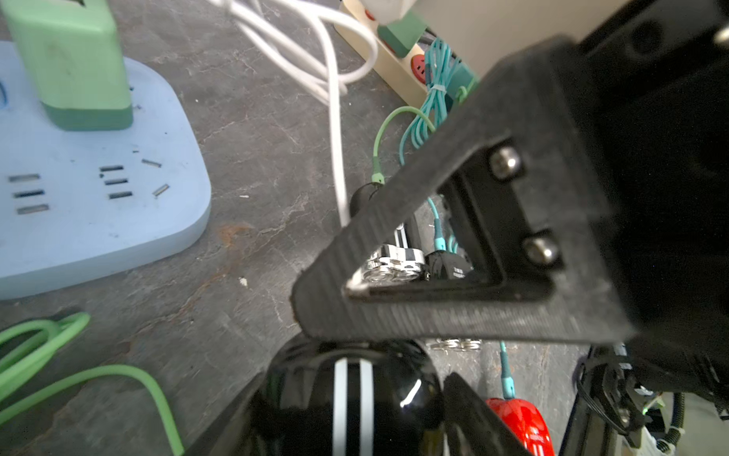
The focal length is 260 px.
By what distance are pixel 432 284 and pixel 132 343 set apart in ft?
0.443

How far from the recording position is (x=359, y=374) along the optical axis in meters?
0.069

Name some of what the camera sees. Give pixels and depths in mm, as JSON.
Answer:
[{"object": "blue power strip", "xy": [106, 221], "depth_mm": 105}]

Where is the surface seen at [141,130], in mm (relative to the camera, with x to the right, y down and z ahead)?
(-108, -44, 124)

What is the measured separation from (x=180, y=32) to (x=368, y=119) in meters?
0.163

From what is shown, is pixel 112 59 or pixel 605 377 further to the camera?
pixel 605 377

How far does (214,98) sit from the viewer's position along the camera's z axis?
7.34 inches

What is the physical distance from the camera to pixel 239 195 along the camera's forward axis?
6.66 inches

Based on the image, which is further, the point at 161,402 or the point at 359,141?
the point at 359,141

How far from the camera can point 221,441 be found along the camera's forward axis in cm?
6.1

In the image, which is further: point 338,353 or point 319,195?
point 319,195

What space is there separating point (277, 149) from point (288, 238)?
0.068 metres

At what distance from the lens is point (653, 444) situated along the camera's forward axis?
0.318 m

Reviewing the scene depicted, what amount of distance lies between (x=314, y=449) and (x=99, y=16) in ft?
0.473

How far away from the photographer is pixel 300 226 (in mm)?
184

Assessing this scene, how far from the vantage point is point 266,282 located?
0.516 ft

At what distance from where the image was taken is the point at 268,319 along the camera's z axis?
150 mm

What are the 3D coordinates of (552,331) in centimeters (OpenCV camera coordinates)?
(4.4, 2.3, 6.2)
